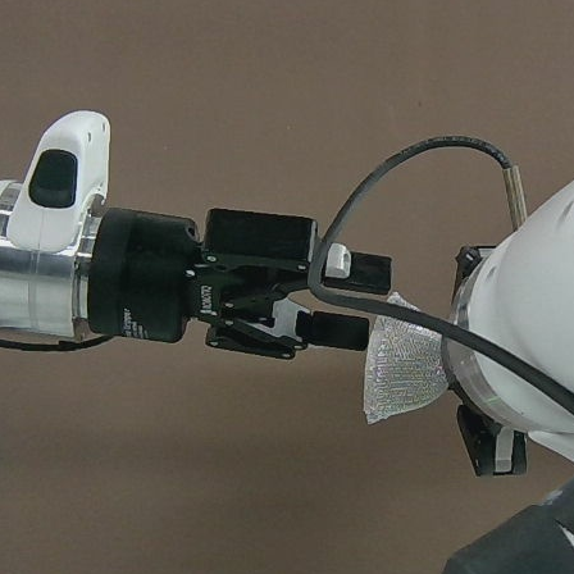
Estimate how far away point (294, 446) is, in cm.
84.2
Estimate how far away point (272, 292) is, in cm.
48.5
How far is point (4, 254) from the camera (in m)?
0.463
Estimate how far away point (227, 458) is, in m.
0.843
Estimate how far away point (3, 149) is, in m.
0.875
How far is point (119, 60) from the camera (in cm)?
88.5
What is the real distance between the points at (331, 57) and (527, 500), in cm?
47.9
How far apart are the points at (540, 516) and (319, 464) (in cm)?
58.8
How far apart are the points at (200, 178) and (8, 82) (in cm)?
21.7
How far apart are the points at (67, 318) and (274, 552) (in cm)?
42.7
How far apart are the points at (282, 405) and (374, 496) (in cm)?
12.4
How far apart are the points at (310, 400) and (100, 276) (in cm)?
39.4
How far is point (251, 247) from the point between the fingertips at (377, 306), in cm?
10.4
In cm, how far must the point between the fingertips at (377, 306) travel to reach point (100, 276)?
16.0
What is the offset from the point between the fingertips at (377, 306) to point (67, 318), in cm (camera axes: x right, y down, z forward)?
-16.7, 0.5, -5.6
